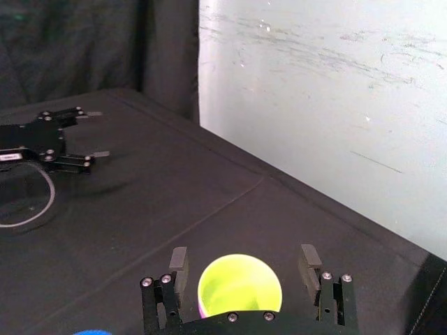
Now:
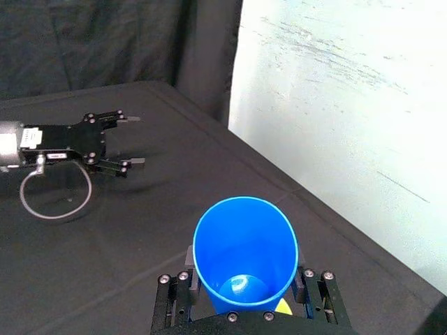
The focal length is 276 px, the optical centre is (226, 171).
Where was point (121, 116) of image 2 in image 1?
[80, 112]
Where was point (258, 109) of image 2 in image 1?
[228, 107]
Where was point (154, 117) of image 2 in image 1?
[121, 121]
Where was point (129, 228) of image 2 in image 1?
[100, 228]
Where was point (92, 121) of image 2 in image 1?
[48, 118]
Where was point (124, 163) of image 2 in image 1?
[87, 158]
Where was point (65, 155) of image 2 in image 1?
[19, 156]
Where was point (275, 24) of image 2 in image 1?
[234, 20]
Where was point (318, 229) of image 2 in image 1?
[298, 206]
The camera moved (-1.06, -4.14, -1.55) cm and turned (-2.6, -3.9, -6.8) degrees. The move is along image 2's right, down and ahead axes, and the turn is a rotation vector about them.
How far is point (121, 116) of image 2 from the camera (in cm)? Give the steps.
Match in image 1: (80, 112)
Lens distortion: small
Without the rotation = (80, 112) rotated by (2.6, 3.9, 6.8) degrees = (110, 85)
Shift in y = 85 - 116 = -31 px
Pixels from centre = 85 - 171 = -86 px
Depth = (focal length × move down - pixels from centre × move ahead) / shift = (276 × (-4.14) - (-86) × (-1.55)) / (-31) = (-1142.64 - 133.3) / (-31) = -1275.94 / (-31) = 41.2 cm
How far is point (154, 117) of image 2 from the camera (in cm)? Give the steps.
Match in image 1: (121, 121)
Lens distortion: small
Without the rotation = (121, 121) rotated by (2.6, 3.9, 6.8) degrees = (148, 98)
Shift in y = 98 - 117 = -19 px
Pixels from centre = 98 - 171 = -73 px
Depth = (focal length × move down - pixels from centre × move ahead) / shift = (276 × (-4.14) - (-73) × (-1.55)) / (-19) = (-1142.64 - 113.15) / (-19) = -1255.79 / (-19) = 66.1 cm
